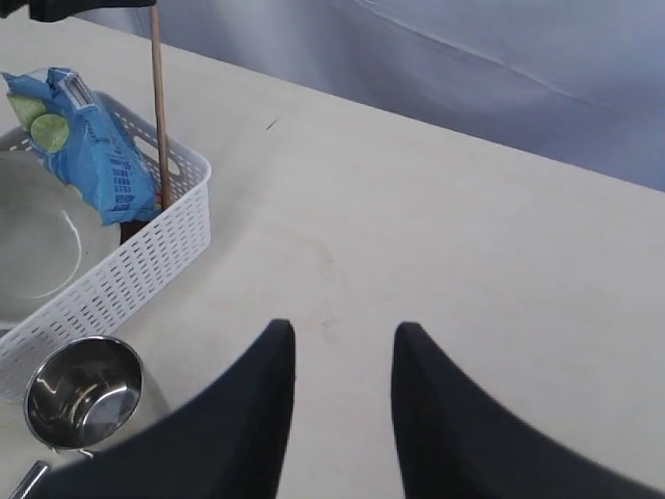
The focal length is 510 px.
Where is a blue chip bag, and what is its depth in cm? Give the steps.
Position in the image: (86, 148)
Opposite edges: (47, 168), (116, 118)
Apparent size = sqrt((116 - 47)^2 + (168 - 118)^2) = 85 px
Physical size ≈ 5.5 cm
Depth = focal length * physical size / apparent size = 510 * 5.5 / 85 = 33.0 cm
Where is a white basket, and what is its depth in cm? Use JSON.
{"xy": [111, 291], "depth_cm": 35.8}
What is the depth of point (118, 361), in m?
0.330
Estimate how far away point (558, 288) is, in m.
0.437
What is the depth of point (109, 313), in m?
0.372
